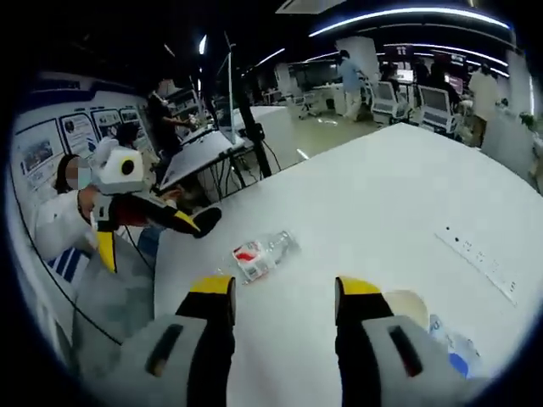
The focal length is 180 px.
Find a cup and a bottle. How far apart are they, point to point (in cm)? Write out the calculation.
Cup: at (407, 307), depth ≈ 17.2 cm
Bottle: at (263, 252), depth ≈ 27.3 cm
Gap across the image ≈ 22.3 cm
Depth gap = 27.3 - 17.2 = 10.1 cm
Distance = sqrt(gap across the image^2 + depth gap^2) = sqrt(22.3^2 + 10.1^2) = 24.5 cm
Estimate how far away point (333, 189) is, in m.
0.438
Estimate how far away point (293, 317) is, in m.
0.219
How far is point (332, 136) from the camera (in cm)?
279.7
